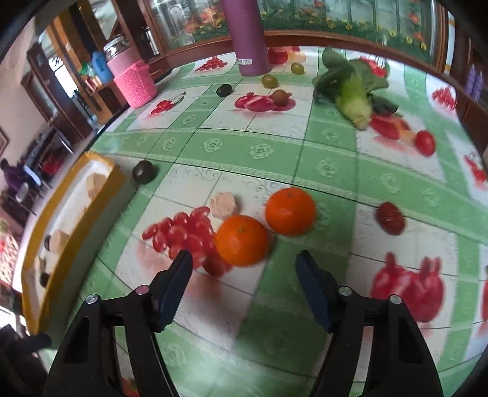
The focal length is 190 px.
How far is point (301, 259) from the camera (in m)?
0.10
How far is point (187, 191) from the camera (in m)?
0.18
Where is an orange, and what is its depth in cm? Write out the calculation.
Position in the image: (241, 239)
Edge pixels: (214, 238), (268, 243)
Span in pixels = sqrt((268 - 214)^2 + (243 - 238)^2) = 54 px
Real span ≈ 3.5 cm
Distance = focal length * real span / span in pixels = 190 * 3.5 / 54 = 12.3 cm
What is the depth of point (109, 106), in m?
1.44
